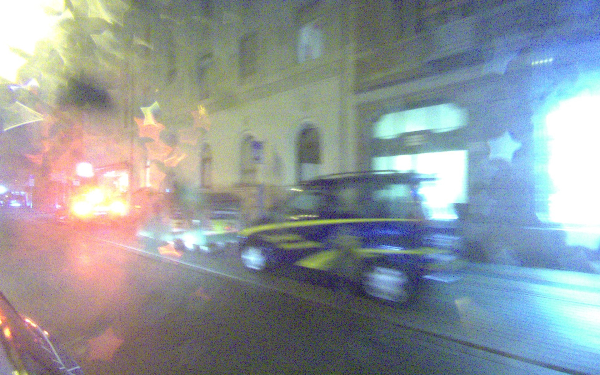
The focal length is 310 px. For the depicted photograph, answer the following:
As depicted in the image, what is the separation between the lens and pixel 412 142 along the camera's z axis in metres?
7.64

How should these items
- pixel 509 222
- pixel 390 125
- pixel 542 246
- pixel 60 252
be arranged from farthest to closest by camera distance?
pixel 390 125
pixel 60 252
pixel 509 222
pixel 542 246

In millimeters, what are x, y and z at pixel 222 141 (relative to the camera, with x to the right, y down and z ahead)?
(-2994, -1811, 12785)

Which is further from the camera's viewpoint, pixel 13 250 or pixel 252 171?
pixel 252 171

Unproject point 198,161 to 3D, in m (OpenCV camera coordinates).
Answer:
(-4.41, -1.09, 14.24)

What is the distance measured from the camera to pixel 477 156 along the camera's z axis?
6503 millimetres

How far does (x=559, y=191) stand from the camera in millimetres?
5763

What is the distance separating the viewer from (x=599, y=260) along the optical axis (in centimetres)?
530

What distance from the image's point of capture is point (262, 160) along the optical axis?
34.8 feet

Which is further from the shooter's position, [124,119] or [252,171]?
[124,119]

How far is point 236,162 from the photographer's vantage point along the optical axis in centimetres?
1224

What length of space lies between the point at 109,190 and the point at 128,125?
17.3 ft

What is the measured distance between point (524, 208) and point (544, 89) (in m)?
2.20

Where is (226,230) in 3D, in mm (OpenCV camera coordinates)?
(-1660, 1028, 7486)

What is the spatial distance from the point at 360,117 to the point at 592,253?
17.7ft

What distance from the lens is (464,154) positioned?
271 inches

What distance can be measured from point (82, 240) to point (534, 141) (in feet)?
40.1

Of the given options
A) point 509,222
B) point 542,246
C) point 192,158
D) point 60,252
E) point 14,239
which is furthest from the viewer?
point 192,158

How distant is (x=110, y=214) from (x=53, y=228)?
2698mm

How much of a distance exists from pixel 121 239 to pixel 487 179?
33.8 ft

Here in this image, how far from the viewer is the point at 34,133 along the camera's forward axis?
31975 mm

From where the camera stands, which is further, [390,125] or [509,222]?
[390,125]

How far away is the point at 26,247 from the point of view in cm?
871
